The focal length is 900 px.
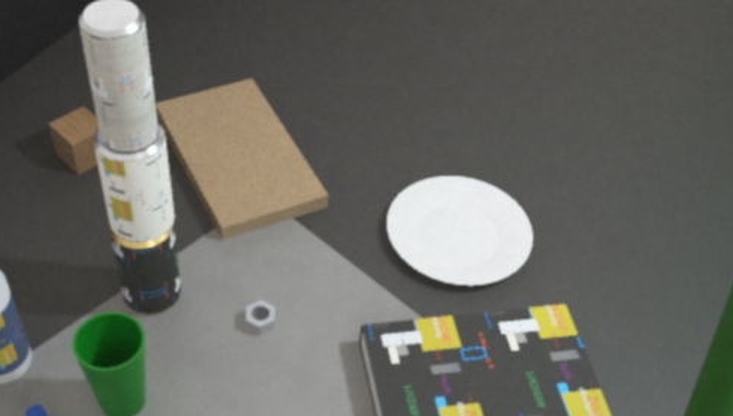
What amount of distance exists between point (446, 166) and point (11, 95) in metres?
0.607

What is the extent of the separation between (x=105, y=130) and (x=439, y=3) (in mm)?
786

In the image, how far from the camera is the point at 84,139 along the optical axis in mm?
1111

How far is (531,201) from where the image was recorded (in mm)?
1173

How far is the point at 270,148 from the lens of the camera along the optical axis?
1.166 meters

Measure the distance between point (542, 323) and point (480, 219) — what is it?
7.52 inches

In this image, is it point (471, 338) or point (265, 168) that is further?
point (265, 168)

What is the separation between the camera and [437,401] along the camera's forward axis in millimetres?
912

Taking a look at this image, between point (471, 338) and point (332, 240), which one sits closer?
point (471, 338)

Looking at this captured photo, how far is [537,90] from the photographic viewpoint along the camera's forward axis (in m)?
1.331

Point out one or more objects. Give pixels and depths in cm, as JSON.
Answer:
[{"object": "cup", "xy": [108, 350], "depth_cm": 89.5}, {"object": "nut", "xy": [258, 310], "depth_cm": 100.4}]

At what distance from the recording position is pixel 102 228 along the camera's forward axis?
108.0 centimetres

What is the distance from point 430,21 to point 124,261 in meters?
0.700

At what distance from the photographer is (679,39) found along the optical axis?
1.447 m

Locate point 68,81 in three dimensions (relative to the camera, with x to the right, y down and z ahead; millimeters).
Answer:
(-421, -178, 1261)

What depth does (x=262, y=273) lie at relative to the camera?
1.053m

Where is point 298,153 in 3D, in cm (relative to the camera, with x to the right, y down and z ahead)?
(-8.8, -7.0, 116.4)
